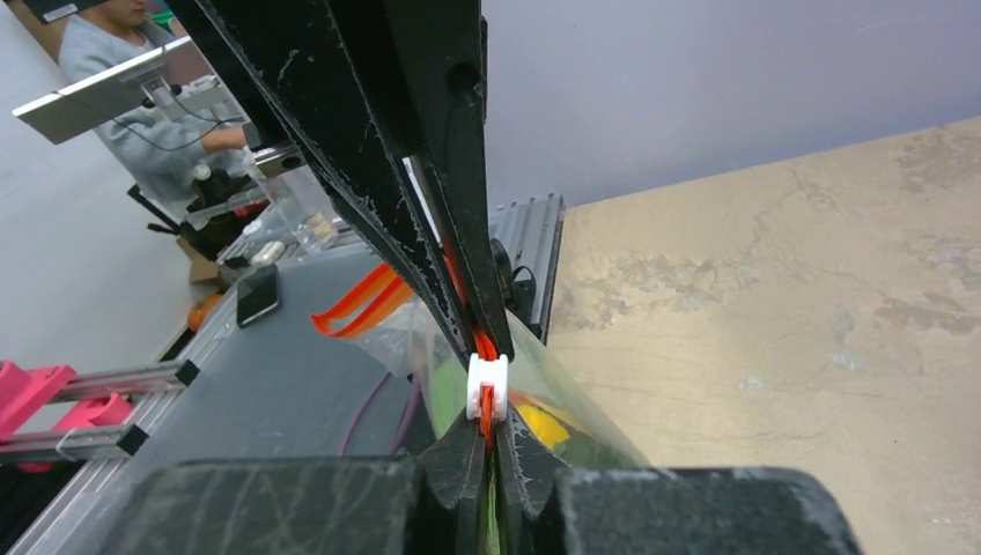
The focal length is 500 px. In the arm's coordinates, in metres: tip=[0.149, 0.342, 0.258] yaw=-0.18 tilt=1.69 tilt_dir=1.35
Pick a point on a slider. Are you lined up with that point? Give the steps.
Slider: pixel (486, 385)
Going straight down, the gripper lands: below the picture
Error right in the picture ≈ 0.004 m
Error up in the picture ≈ -0.004 m
Picture right, in the arm's axes = (cos(yaw), sin(yaw)) = (cos(-0.18), sin(-0.18)) = (0.984, -0.179)
Picture up, in the arm's axes = (-sin(yaw), cos(yaw)) = (0.179, 0.984)
Move = error right * picture right + error up * picture up = 0.004 * (0.984, -0.179) + (-0.004) * (0.179, 0.984) = (0.003, -0.005) m
New position = tip + move = (0.149, 0.342) + (0.003, -0.005) = (0.152, 0.337) m
Length of the move = sqrt(0.003^2 + (-0.005)^2) = 0.006 m
Lined up (within 0.02 m)? 0.006 < 0.02, so yes
